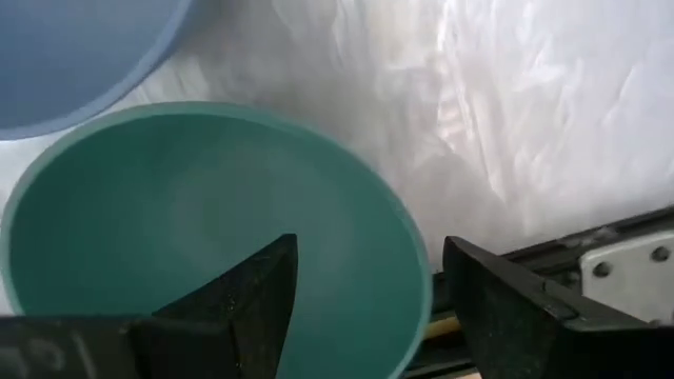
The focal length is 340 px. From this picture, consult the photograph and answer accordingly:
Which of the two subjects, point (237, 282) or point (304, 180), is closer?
point (237, 282)

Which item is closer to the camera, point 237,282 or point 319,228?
point 237,282

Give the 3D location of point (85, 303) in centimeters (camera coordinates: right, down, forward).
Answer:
(-10.2, 4.6, 13.7)

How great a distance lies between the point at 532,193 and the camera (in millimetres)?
187

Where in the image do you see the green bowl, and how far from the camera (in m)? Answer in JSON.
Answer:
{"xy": [201, 242], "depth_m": 0.178}

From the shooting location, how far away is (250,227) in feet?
0.589

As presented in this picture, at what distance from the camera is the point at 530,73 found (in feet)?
0.528

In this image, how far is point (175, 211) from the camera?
0.552 feet

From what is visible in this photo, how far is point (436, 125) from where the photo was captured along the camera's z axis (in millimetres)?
170

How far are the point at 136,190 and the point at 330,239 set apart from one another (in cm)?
9.2

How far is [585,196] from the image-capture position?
18.8 centimetres

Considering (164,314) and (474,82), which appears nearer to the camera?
(164,314)

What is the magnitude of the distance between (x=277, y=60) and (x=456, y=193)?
0.377ft

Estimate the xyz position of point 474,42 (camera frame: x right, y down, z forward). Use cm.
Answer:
(6.2, -6.8, 15.5)

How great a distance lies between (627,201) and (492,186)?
7.9 centimetres

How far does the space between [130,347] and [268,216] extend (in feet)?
0.465

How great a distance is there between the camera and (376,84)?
0.528 ft

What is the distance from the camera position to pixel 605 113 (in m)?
0.172
